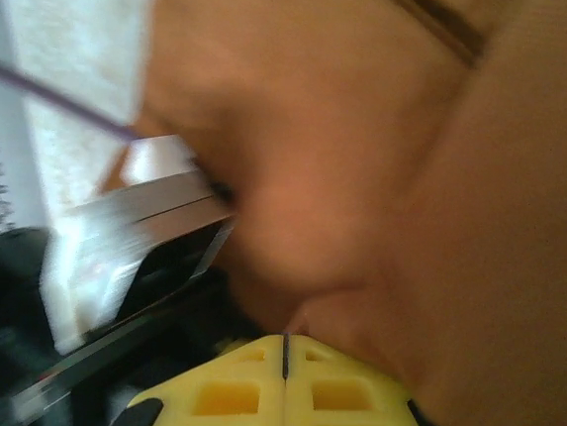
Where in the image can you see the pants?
[384, 165]

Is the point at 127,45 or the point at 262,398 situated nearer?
the point at 262,398

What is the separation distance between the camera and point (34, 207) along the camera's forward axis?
58.9 centimetres

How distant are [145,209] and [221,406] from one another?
0.204 feet

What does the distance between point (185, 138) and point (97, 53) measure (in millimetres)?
173

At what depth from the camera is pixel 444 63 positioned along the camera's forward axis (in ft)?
0.307

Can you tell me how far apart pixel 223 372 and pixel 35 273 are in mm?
155

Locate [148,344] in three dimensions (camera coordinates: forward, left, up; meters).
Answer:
(0.146, 0.050, -0.049)

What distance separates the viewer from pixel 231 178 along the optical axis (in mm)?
152

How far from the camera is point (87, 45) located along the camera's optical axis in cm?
29.5

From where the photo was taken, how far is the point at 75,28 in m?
0.306

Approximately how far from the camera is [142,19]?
223 mm

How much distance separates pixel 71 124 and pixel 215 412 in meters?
0.377

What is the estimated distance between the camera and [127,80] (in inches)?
10.18

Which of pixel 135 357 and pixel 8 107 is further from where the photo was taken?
pixel 8 107

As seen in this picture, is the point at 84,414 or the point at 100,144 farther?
the point at 100,144

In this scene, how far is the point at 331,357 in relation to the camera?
0.079m

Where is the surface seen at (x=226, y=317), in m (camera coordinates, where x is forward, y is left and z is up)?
(0.167, 0.025, -0.045)
